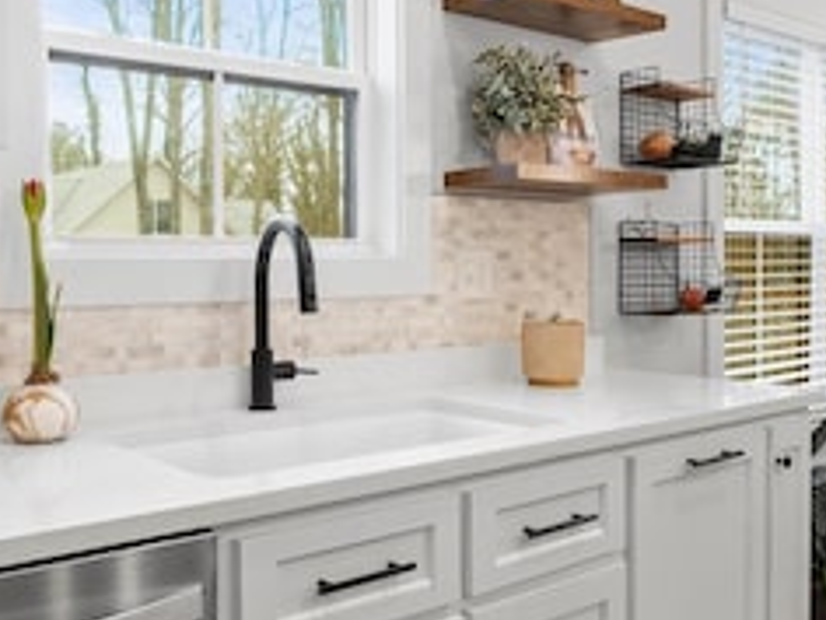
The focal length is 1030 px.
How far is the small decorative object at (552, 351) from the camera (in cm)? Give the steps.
Opposite edges: (552, 314), (552, 387)
Physical span: about 17.4 cm
Span in pixels = 387 - 314 = 73 px
Depth = focal length * physical span / span in pixels = 1030 * 17.4 / 73 = 245.5 cm
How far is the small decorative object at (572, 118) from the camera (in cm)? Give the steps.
Opposite edges: (574, 61), (573, 166)
Physical span: about 26.0 cm
Span in pixels = sqrt((574 - 573)^2 + (166 - 61)^2) = 105 px
Depth = focal length * physical span / span in pixels = 1030 * 26.0 / 105 = 255.0 cm
